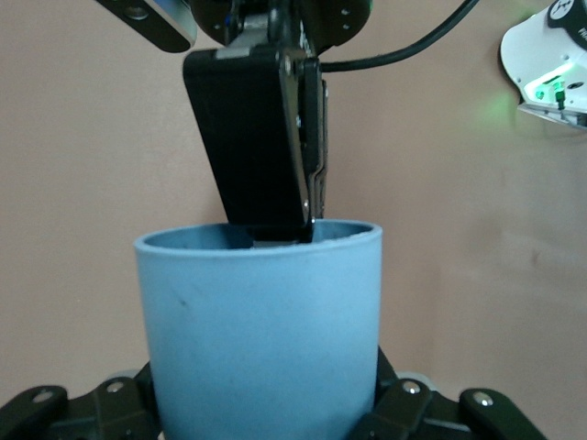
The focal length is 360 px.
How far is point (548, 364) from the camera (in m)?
0.583
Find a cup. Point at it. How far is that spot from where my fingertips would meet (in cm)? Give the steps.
Where the fingertips would meet: pixel (274, 358), depth ≈ 16.4 cm
Cup: pixel (263, 334), depth ≈ 8.8 cm
Forward = object depth - fingertip depth = 8.8 - 16.4 = -7.6 cm
Right of the fingertips ≈ 0.2 cm
Down from the fingertips ≈ -3.5 cm
Total distance = sqrt(forward^2 + right^2 + down^2) = sqrt((-7.6)^2 + 0.2^2 + (-3.5)^2) = 8.4 cm
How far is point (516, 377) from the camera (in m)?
0.563
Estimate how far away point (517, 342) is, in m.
0.574
